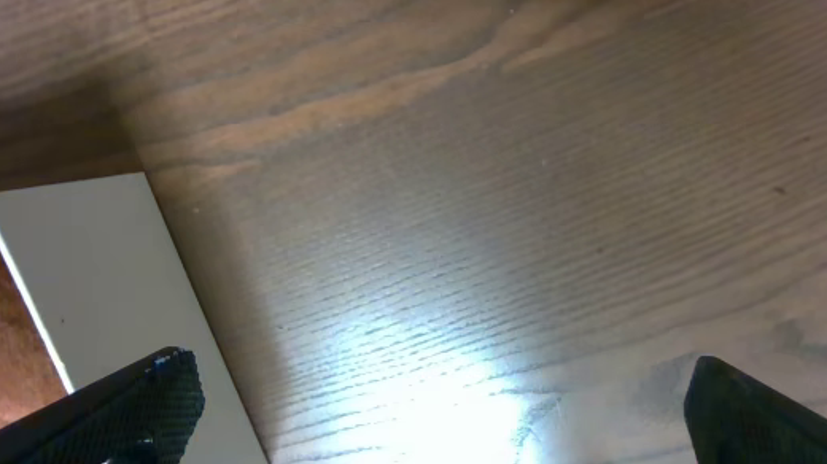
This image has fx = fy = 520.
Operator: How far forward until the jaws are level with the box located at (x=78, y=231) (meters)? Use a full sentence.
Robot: For the fingertips to be even with the box located at (x=78, y=231), the arm must advance 0.117 m.
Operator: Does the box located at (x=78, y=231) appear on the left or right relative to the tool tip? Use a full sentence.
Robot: In the photo, the box located at (x=78, y=231) is found to the left of the gripper.
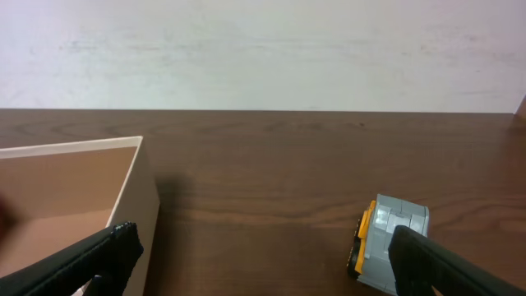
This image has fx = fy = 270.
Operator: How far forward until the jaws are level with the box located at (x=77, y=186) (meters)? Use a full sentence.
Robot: For the fingertips to be even with the box located at (x=77, y=186), the arm must advance 0.190 m.
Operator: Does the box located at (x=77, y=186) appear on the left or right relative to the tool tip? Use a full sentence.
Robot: In the photo, the box located at (x=77, y=186) is found to the left of the gripper.
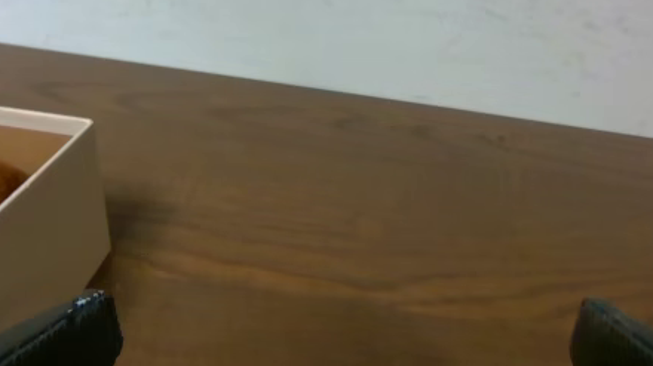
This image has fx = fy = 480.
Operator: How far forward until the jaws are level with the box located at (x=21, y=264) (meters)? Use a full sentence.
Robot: For the fingertips to be even with the box located at (x=21, y=264), the arm must advance 0.110 m.
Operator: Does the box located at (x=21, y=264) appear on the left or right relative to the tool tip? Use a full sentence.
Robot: In the photo, the box located at (x=21, y=264) is found to the left of the gripper.
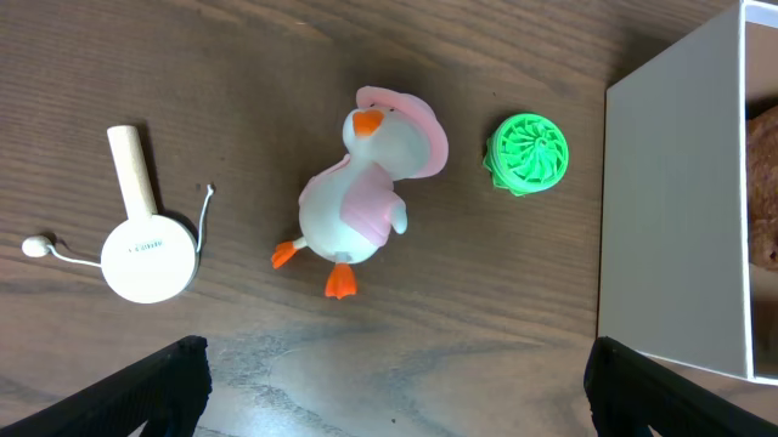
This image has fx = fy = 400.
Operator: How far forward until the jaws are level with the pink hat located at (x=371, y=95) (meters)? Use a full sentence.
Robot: For the fingertips to be even with the pink hat located at (x=371, y=95), the arm must advance 0.161 m.
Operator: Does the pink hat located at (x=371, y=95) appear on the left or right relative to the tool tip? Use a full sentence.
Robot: In the photo, the pink hat located at (x=371, y=95) is found to the left of the gripper.
